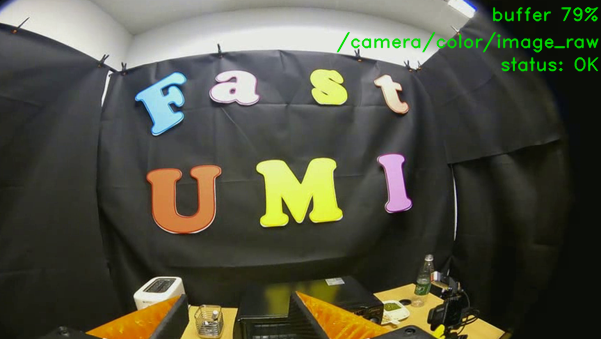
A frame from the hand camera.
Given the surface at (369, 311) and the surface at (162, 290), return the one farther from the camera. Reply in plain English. My answer is the surface at (162, 290).
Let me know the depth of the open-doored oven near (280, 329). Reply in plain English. I'd estimate 44.3 cm.
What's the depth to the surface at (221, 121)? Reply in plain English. 83.8 cm.
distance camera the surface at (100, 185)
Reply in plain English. Looks like 62.4 cm.
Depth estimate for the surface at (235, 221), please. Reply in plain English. 74.9 cm.
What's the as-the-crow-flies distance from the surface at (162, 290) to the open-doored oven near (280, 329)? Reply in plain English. That's roughly 35.3 cm.
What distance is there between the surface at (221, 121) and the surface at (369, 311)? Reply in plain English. Roughly 86.4 cm in a straight line.
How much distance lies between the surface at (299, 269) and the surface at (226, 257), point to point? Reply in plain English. Around 28.0 cm.
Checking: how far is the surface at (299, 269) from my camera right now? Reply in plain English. 75.4 cm.
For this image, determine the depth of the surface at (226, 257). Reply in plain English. Looks like 71.0 cm.
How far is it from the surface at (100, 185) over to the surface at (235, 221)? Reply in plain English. I'd say 59.9 cm.
